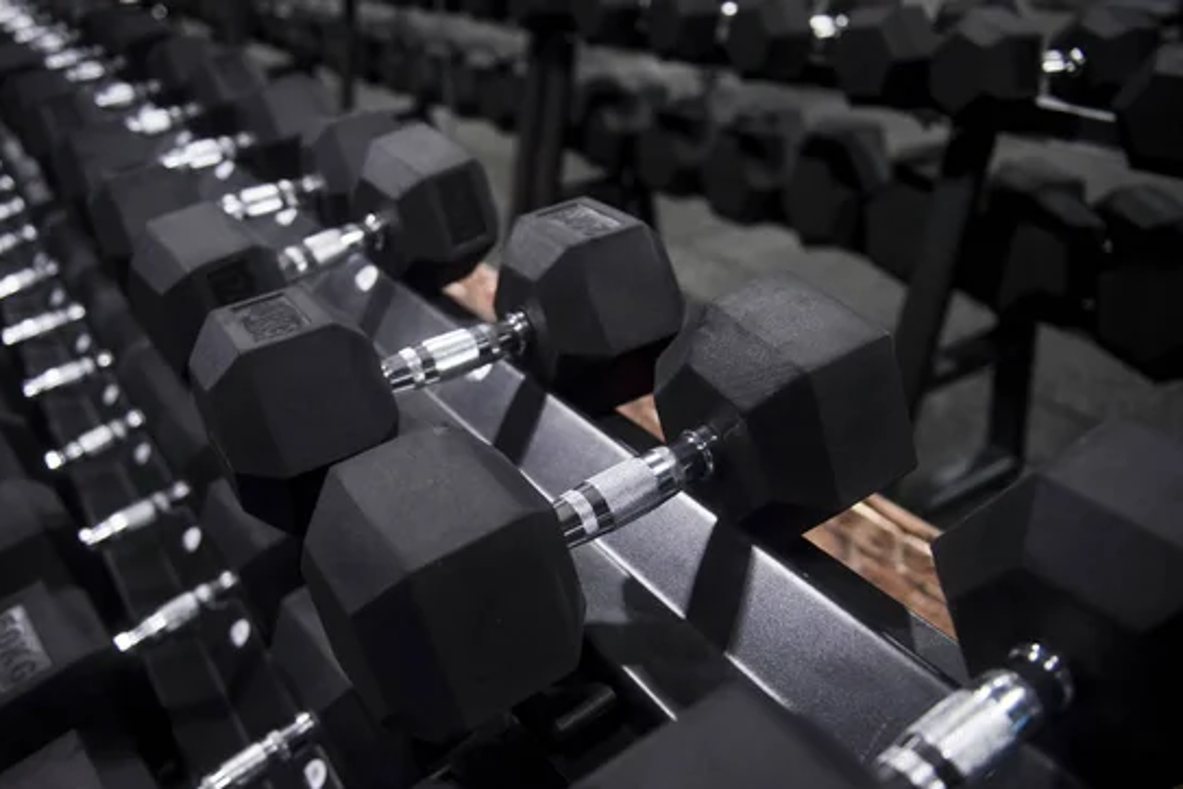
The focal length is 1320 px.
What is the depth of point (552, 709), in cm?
80.0
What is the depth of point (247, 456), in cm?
83.8
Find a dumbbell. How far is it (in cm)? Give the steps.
Location: (482, 519)
Edge pixels: (330, 637), (892, 354)
Size in pixels = √((892 − 330)² + (637 − 354)²) = 629 px
Actual size ≈ 34.6 cm
Distance from the camera = focal length × actual size ÷ size in pixels = 1320 × 34.6 ÷ 629 = 72.6 cm
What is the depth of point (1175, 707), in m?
0.61
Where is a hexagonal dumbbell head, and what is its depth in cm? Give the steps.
Location: (441, 583)
Edge pixels: (382, 445), (499, 711)
Size in pixels = √((499 − 382)² + (711 − 445)²) = 291 px
Actual size ≈ 15.2 cm
Distance from the camera = focal length × actual size ÷ size in pixels = 1320 × 15.2 ÷ 291 = 68.9 cm
